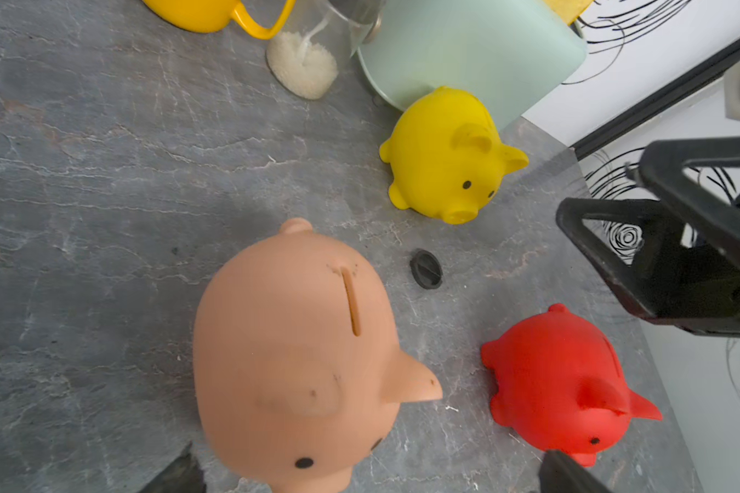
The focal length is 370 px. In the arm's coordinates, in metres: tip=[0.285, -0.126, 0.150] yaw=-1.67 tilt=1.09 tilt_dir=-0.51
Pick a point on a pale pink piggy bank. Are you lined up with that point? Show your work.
Pale pink piggy bank: pixel (305, 373)
Spot straight below the gripper: (259, 464)
Offset right in the image ≈ 0.002 m
Offset up in the image ≈ 0.028 m
Image right, in the arm's axes = (cos(yaw), sin(yaw)) = (cos(-1.67), sin(-1.67)) = (-0.099, -0.995)
Image up, in the arm's axes = (-sin(yaw), cos(yaw)) = (0.995, -0.099)
Move = offset right × image right + offset up × image up = 0.002 × (-0.099, -0.995) + 0.028 × (0.995, -0.099) = (0.028, -0.005) m
Target = tip + move = (0.285, -0.126) + (0.028, -0.005) = (0.313, -0.131) m
Length of the move = √(0.028² + (-0.005)²) = 0.028 m
Lined up (within 0.02 m)? 0.028 ≥ 0.02, so no
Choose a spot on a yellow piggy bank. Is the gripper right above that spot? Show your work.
Yellow piggy bank: pixel (447, 154)
Spot straight below the gripper: (259, 464)
Offset right in the image ≈ 0.133 m
Offset up in the image ≈ 0.216 m
Image right, in the arm's axes = (cos(yaw), sin(yaw)) = (cos(-1.67), sin(-1.67)) = (-0.099, -0.995)
Image up, in the arm's axes = (-sin(yaw), cos(yaw)) = (0.995, -0.099)
Move = offset right × image right + offset up × image up = 0.133 × (-0.099, -0.995) + 0.216 × (0.995, -0.099) = (0.202, -0.154) m
Target = tip + move = (0.285, -0.126) + (0.202, -0.154) = (0.487, -0.280) m
Length of the move = √(0.202² + (-0.154)²) = 0.254 m
Lined up (within 0.02 m)? 0.254 ≥ 0.02, so no
